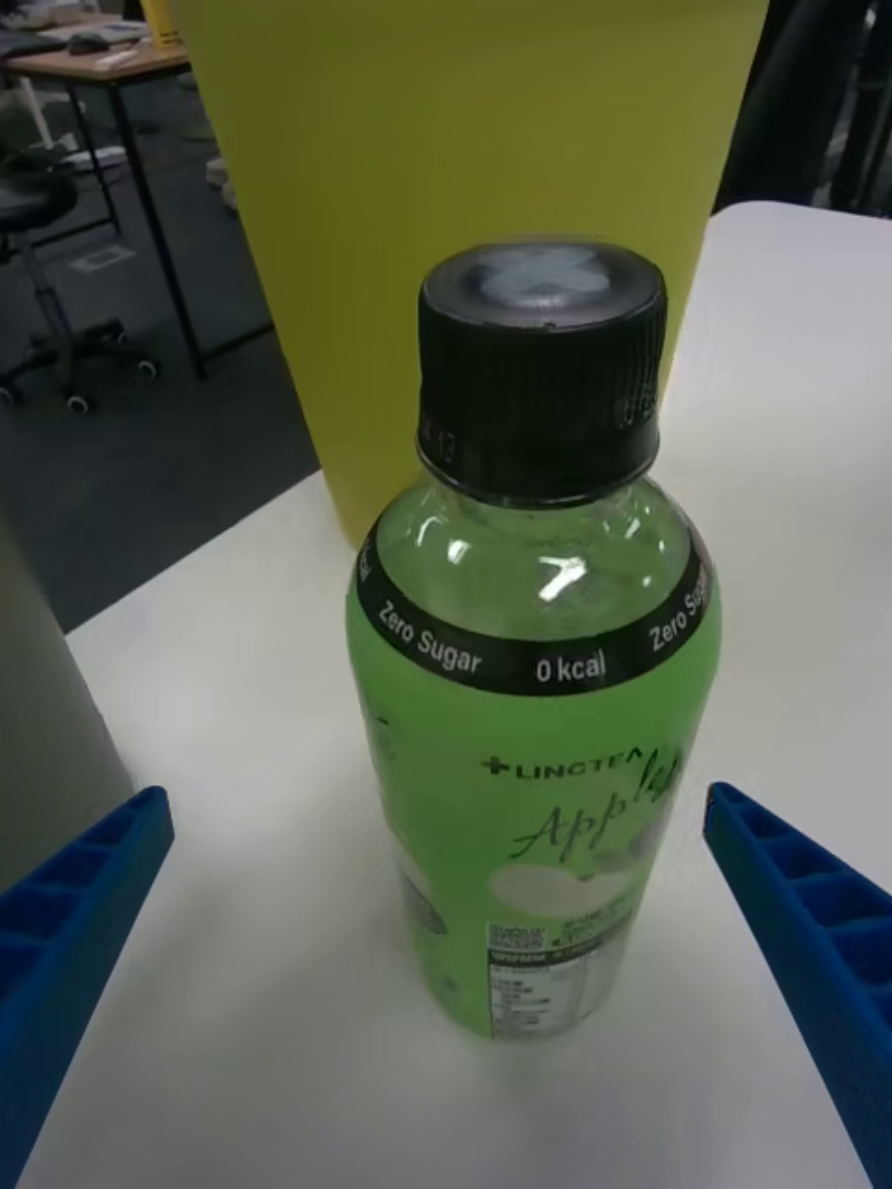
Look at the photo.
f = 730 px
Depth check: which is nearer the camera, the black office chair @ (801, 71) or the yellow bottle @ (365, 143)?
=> It's the yellow bottle.
